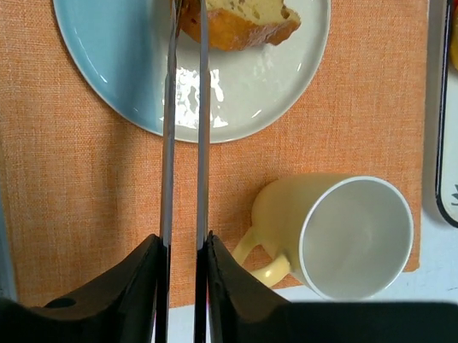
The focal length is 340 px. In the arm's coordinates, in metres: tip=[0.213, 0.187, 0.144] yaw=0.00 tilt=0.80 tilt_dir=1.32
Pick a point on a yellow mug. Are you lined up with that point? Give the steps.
Yellow mug: pixel (343, 235)
Spot straight below the gripper: (152, 208)
Offset right in the image: about 0.140 m
Offset up in the image: about -0.019 m
Image right, in the arm's axes = (cos(yaw), sin(yaw)) = (cos(0.00), sin(0.00)) = (1.000, 0.000)
Image up, in the arm's axes = (-sin(yaw), cos(yaw)) = (0.000, 1.000)
Move = offset right * image right + offset up * image up = 0.140 * (1.000, 0.000) + (-0.019) * (0.000, 1.000) = (0.140, -0.019) m
Target = tip + move = (0.213, 0.187) + (0.140, -0.019) = (0.353, 0.168) m
Length of the move = sqrt(0.140^2 + (-0.019)^2) = 0.141 m
Lined up (within 0.02 m)? 0.141 >= 0.02, so no
